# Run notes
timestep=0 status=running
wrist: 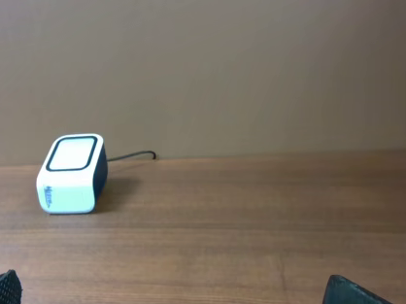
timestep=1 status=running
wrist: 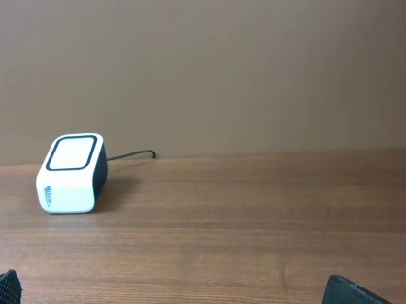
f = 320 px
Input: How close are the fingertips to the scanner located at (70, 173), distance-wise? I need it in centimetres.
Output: ~40.9 cm
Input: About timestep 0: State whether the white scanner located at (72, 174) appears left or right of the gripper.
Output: left
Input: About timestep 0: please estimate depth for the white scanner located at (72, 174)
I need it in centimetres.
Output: ~47.2 cm
